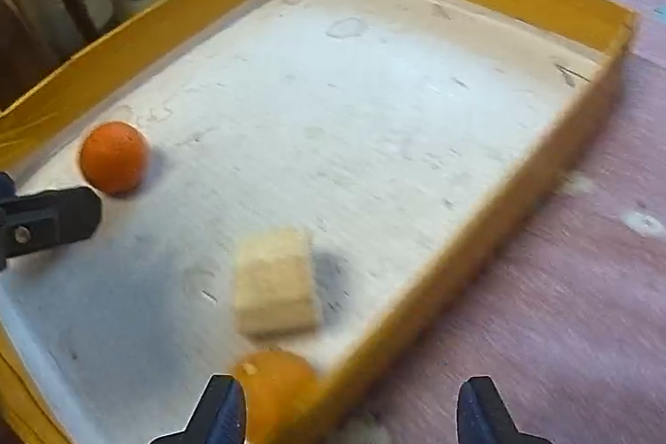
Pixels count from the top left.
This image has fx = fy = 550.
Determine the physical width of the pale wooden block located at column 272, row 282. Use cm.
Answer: I'd estimate 2.7 centimeters.
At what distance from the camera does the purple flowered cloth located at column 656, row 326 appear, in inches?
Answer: It's about 6.9 inches away.
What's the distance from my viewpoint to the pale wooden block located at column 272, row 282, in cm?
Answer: Roughly 17.7 centimeters from the viewpoint.
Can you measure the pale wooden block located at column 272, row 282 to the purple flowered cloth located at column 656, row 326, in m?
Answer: 0.139 meters
